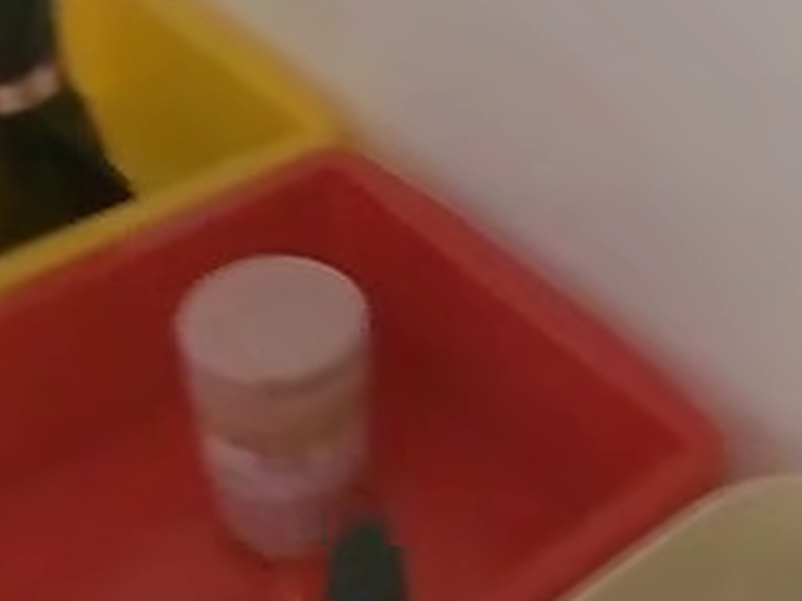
How far should the jaws open to grab the pink-lidded jar at column 274, row 332? (Unit: centimetres) Format: JSON
=> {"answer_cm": 4.4}
How far is the pink-lidded jar at column 274, row 332 from me, looking through this camera? (Unit: centimetres) Format: JSON
=> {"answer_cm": 33.4}
How long is the pink-lidded jar at column 274, row 332 physically? (Unit: centimetres) Format: JSON
=> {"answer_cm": 8.7}
